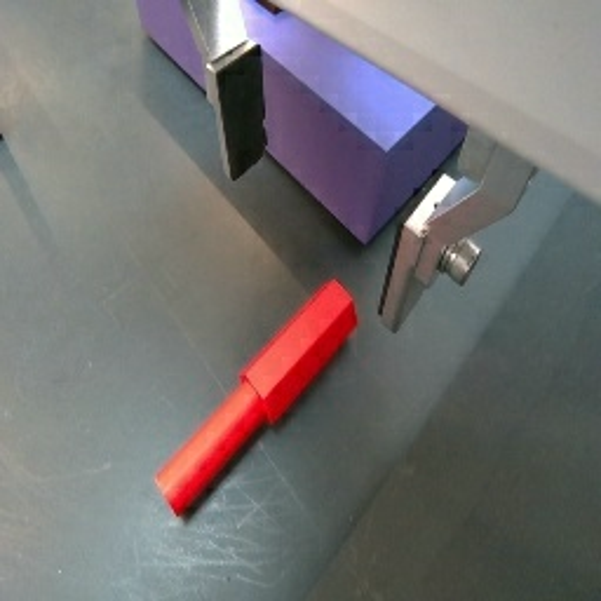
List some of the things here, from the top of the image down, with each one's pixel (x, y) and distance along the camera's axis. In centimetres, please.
1. purple rectangular block: [358, 139], 17.0 cm
2. red plastic peg: [273, 381], 15.1 cm

